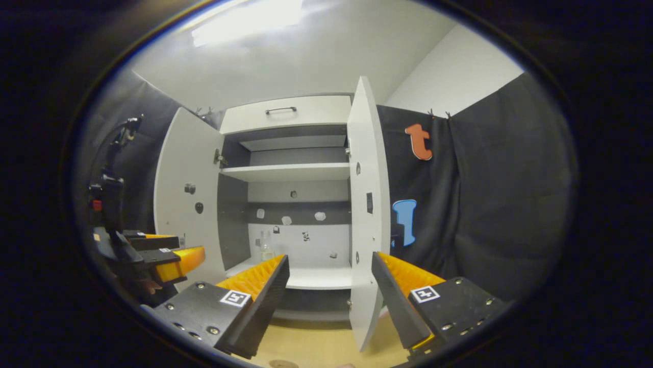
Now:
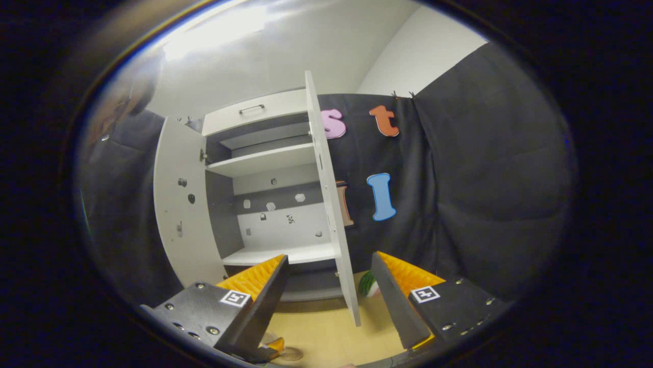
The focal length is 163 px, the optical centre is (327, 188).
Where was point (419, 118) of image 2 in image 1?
[453, 142]
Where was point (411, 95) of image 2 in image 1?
[447, 116]
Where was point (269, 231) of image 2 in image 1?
[280, 245]
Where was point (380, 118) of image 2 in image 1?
[415, 138]
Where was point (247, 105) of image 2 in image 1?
[276, 105]
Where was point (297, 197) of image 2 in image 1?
[317, 215]
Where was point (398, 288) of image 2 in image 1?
on the gripper
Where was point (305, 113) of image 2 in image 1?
[343, 125]
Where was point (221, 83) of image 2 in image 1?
[250, 76]
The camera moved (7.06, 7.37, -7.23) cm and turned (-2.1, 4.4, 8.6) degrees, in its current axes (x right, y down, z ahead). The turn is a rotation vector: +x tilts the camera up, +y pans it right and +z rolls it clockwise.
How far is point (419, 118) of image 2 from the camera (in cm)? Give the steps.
Match in image 1: (453, 142)
Lens distortion: too large to triangulate
Depth ≈ 104.8 cm
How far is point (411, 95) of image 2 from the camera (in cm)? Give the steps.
Match in image 1: (447, 116)
Lens distortion: too large to triangulate
Depth ≈ 111.4 cm
